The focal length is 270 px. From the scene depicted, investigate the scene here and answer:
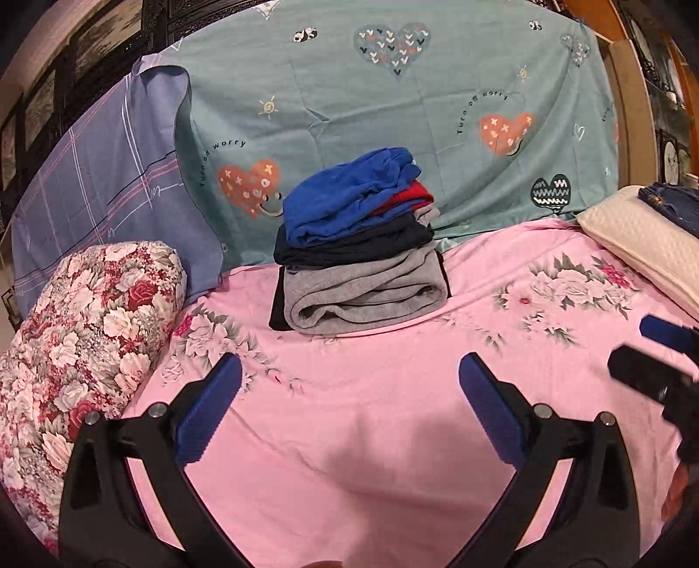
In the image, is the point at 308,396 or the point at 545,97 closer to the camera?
the point at 308,396

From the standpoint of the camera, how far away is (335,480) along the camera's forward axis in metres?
0.208

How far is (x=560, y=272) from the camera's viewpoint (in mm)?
387

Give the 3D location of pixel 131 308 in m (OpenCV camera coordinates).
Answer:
(-0.408, 0.056, 0.379)

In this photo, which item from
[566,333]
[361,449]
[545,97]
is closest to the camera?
[361,449]

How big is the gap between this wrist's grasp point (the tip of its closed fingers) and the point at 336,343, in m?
0.257

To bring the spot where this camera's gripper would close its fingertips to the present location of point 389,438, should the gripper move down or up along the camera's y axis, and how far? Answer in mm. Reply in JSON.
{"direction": "down", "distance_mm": 129}

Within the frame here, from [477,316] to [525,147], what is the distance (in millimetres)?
451

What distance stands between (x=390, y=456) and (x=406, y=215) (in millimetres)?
301

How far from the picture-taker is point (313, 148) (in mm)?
501

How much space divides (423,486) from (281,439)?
0.161 metres

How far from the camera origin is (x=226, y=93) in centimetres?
43.1

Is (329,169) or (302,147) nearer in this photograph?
(329,169)

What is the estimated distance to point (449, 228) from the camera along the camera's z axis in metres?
0.566

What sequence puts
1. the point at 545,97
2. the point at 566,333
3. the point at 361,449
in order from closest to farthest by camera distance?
1. the point at 361,449
2. the point at 566,333
3. the point at 545,97

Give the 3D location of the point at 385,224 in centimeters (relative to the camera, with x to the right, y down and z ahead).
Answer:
(5.0, -7.5, 36.5)

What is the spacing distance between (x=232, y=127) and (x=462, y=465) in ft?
2.206

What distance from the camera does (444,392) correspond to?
0.274 metres

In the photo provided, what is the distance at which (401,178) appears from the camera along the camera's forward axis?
1.214ft

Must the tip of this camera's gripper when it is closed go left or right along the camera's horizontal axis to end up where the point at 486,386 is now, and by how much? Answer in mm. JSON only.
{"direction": "right", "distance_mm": 49}

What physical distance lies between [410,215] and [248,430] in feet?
1.158

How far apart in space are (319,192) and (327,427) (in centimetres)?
31.7

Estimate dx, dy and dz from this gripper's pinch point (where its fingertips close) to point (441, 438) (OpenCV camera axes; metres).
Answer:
(0.092, 0.126, 0.095)

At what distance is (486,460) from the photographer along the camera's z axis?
0.189 m

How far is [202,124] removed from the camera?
0.455 m

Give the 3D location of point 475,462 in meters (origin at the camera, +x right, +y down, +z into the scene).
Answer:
(0.119, 0.173, 0.191)

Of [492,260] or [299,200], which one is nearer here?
[299,200]
